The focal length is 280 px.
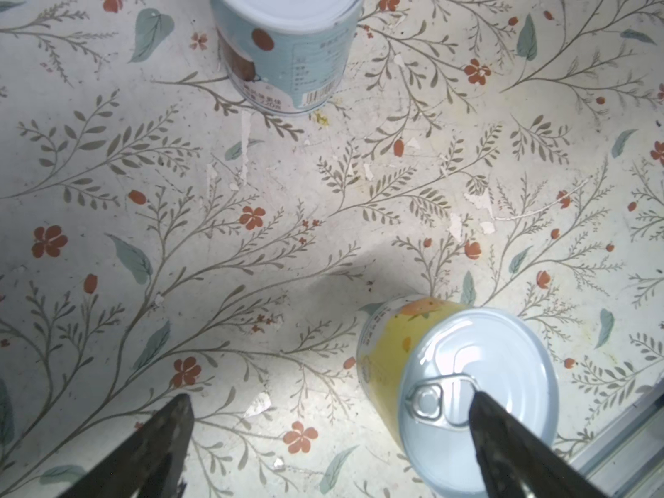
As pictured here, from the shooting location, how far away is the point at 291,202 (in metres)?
0.169

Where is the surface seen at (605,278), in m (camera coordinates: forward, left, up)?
(0.204, -0.198, -0.020)

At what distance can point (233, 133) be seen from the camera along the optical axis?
0.540 feet

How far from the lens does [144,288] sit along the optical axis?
15.2 centimetres

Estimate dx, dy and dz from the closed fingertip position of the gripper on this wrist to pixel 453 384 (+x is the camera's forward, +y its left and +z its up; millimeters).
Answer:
(23, -52, -2)

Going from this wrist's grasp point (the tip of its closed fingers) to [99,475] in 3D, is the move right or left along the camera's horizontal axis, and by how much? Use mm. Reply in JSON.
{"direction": "left", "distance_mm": 50}

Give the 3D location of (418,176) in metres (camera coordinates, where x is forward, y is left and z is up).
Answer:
(0.184, -0.056, 0.044)

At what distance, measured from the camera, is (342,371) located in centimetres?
16.8

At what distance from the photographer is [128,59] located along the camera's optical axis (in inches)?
6.17

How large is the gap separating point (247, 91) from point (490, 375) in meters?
0.181

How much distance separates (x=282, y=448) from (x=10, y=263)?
0.559ft

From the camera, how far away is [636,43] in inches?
8.69

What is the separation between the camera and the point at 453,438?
11.5cm

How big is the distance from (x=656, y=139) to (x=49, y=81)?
1.347ft

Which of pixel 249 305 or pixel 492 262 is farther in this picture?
pixel 492 262

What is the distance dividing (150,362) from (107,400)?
0.088 feet

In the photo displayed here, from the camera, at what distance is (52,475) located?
14.0 cm

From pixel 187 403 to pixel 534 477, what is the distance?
9.8 centimetres

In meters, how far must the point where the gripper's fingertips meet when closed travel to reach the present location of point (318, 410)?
0.080

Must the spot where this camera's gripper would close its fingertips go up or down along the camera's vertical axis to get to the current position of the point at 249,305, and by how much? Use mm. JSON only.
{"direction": "up", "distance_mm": 21}

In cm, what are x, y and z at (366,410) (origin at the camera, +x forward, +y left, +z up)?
(17.0, -2.1, -9.1)

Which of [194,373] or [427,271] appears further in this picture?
[427,271]

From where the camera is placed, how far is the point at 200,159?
161mm

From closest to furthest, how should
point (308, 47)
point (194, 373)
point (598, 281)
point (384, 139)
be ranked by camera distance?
point (308, 47)
point (194, 373)
point (384, 139)
point (598, 281)

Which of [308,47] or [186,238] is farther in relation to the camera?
[186,238]

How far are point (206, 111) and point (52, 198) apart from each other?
0.298 feet

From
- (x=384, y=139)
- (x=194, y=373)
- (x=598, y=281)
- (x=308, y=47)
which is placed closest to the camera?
(x=308, y=47)
